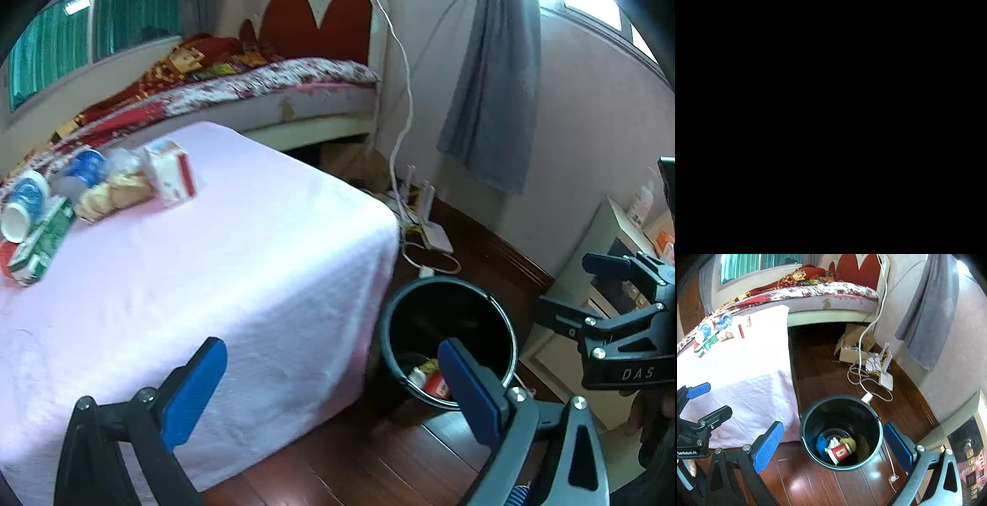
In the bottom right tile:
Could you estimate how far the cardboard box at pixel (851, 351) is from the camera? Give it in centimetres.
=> 81.1 cm
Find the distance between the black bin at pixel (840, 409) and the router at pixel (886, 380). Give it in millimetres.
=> 474 mm
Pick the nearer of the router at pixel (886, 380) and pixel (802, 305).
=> pixel (802, 305)
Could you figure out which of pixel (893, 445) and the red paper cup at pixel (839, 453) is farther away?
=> the red paper cup at pixel (839, 453)
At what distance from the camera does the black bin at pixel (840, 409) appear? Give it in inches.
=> 17.3 in
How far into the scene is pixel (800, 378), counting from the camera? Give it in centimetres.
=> 74.8 cm
